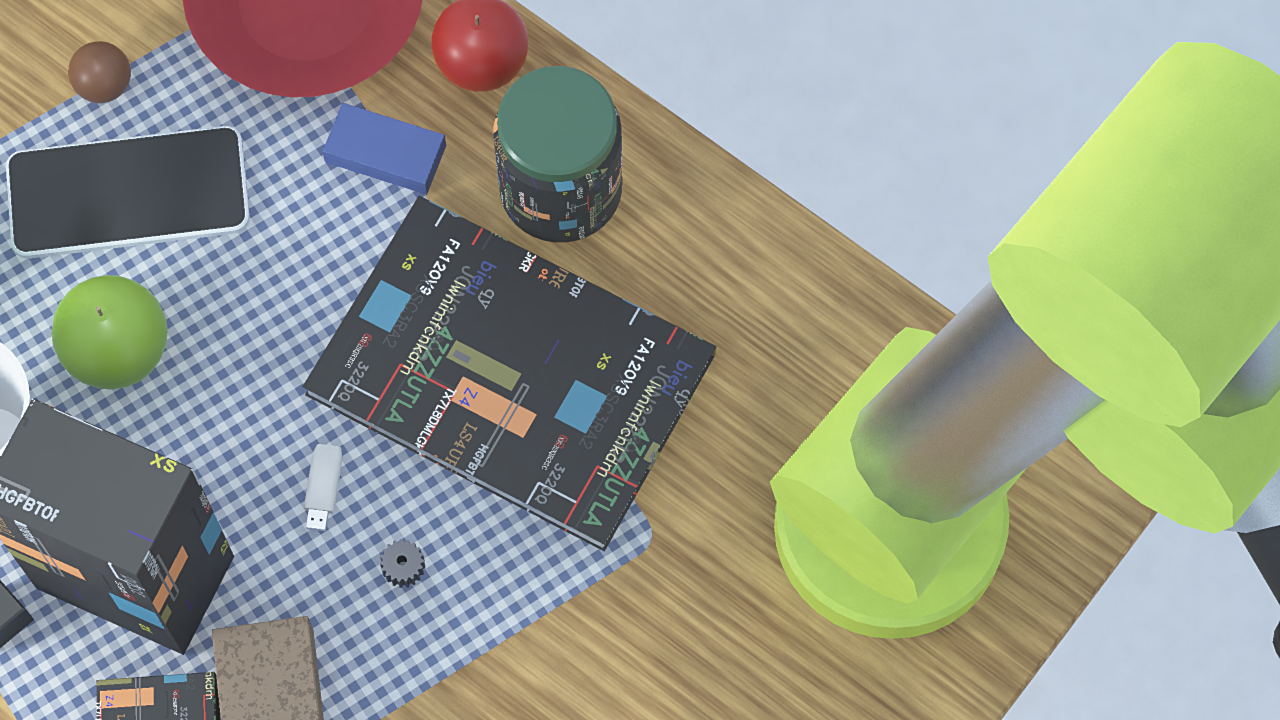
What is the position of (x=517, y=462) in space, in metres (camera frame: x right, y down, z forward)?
(-0.075, 0.063, 1.852)

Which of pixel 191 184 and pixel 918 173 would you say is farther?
pixel 918 173

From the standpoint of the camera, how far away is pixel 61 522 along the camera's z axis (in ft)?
5.467

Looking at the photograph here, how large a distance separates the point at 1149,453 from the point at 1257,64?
237mm

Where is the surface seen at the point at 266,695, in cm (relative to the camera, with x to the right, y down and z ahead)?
(-22.1, 19.9, 178.4)

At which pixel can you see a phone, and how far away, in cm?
(127, 192), 192.1 cm

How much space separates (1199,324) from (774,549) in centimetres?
69.7

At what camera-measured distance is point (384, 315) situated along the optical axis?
188.4cm

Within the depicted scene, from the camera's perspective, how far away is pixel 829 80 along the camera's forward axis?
2727mm

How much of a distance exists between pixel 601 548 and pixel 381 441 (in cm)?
15.4

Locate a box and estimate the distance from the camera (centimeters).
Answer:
(110, 526), 166.5 centimeters

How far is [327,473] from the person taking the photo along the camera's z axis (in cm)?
186.0

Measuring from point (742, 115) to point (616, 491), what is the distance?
92.6cm

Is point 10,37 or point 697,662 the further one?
point 10,37

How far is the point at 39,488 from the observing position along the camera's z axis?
5.488ft

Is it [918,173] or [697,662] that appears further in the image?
[918,173]

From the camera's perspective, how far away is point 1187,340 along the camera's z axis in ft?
3.870

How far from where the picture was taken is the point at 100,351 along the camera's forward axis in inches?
72.09

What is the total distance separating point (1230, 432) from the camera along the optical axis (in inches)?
53.10
